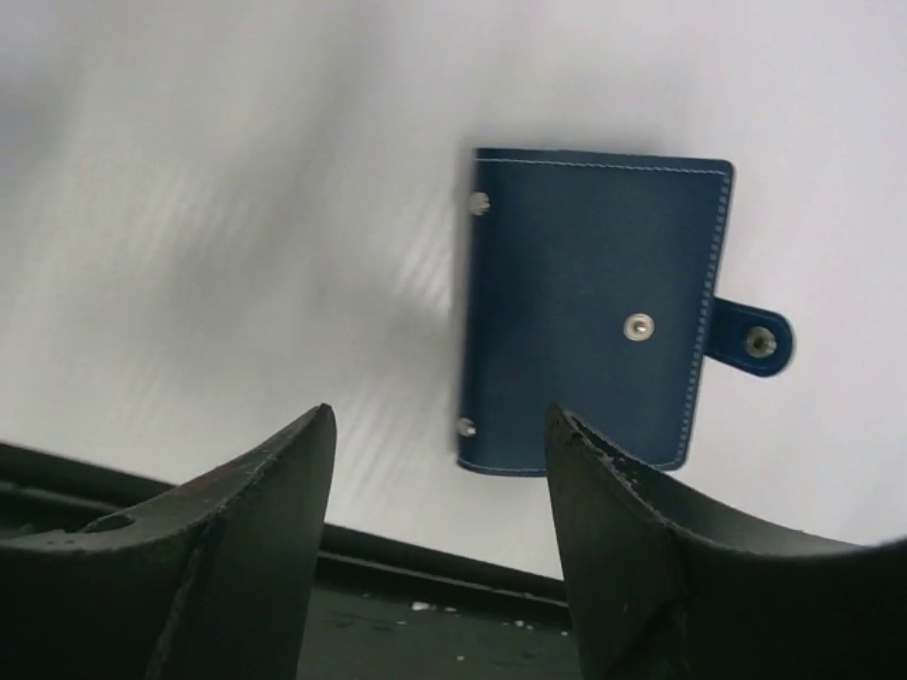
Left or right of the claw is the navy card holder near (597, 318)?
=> Hmm, right.
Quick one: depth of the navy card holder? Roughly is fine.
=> It's roughly 176 mm from the lens.
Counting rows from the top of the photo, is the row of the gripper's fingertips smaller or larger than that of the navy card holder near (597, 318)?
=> The row number is larger for the gripper's fingertips.
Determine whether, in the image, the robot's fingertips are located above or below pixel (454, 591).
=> The robot's fingertips appear above pixel (454, 591) in the image.
